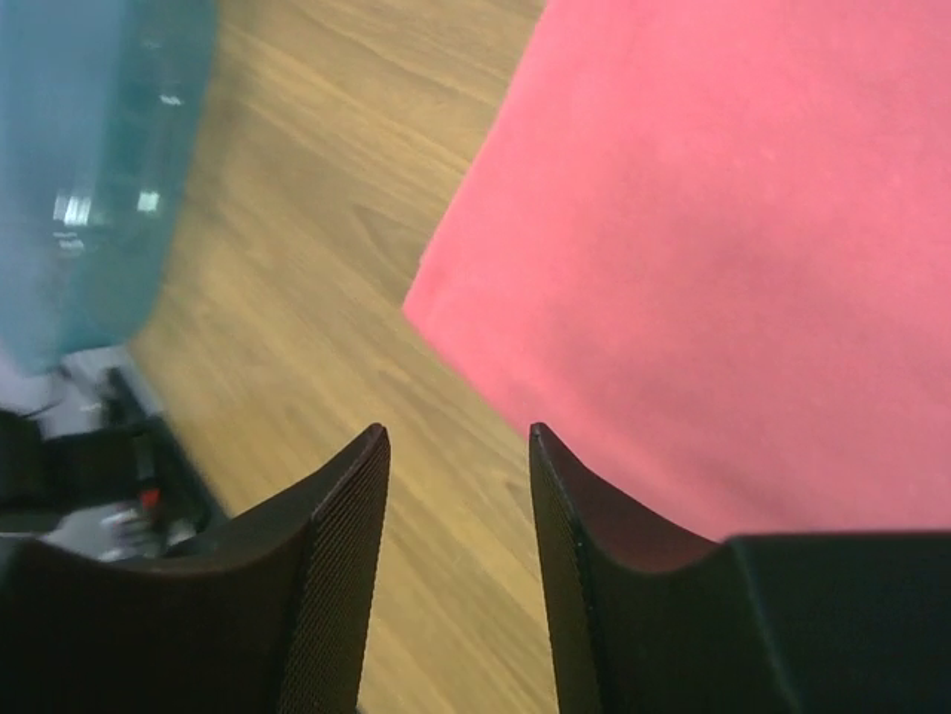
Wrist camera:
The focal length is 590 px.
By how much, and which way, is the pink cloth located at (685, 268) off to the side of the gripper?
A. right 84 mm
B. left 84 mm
A. right 84 mm
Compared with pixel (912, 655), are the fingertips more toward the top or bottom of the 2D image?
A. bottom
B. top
B. top
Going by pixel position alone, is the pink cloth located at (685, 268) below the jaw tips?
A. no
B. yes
A. no
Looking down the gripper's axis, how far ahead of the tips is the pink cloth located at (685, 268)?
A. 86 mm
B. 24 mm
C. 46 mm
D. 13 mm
A. 86 mm
